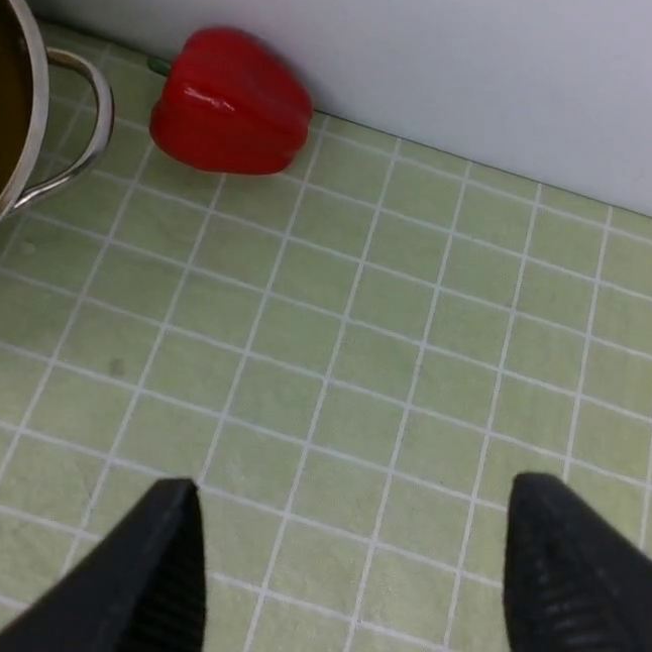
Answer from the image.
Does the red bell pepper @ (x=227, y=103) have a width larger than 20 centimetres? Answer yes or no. No
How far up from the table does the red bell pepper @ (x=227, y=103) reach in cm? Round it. 7 centimetres
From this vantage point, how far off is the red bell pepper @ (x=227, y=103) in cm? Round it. 50 centimetres
